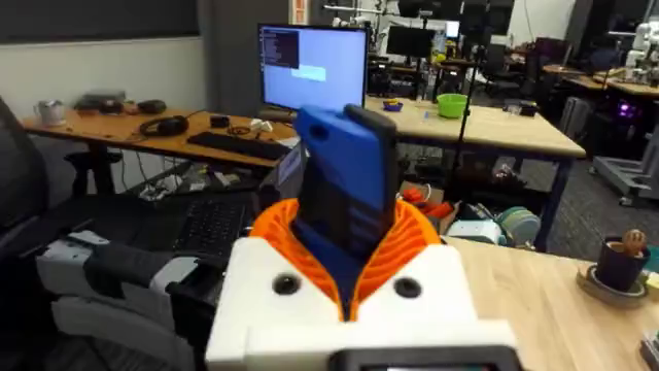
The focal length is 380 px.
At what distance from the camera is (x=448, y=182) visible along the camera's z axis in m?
2.264

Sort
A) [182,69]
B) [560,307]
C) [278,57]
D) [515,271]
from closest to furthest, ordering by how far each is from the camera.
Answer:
1. [560,307]
2. [515,271]
3. [278,57]
4. [182,69]

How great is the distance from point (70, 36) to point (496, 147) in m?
2.388

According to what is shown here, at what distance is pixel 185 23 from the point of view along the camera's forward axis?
2836mm

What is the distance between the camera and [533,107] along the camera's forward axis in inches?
105.82

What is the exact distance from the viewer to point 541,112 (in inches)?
207.82

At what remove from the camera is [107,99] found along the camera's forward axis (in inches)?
81.95

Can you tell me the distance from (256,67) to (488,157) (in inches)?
75.64

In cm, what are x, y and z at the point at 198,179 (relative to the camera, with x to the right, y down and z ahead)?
(-107.9, -0.4, 300.1)

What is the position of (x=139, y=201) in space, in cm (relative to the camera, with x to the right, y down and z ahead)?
(-88.0, 9.6, 170.6)

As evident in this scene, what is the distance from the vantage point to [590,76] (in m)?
5.088

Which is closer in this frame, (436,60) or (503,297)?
(503,297)

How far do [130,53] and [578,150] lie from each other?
2.730m

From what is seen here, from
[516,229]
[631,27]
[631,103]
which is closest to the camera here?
[516,229]

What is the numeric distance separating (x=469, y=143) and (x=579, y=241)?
1233 millimetres

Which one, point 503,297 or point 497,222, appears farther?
point 497,222

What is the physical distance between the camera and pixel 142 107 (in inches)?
80.58

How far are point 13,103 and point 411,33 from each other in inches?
168.95

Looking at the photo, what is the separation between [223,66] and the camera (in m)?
3.164

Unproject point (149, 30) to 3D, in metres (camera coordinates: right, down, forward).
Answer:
(-1.228, -1.003, 2.512)

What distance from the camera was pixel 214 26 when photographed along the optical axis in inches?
120.61

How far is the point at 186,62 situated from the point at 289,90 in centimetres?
166.7
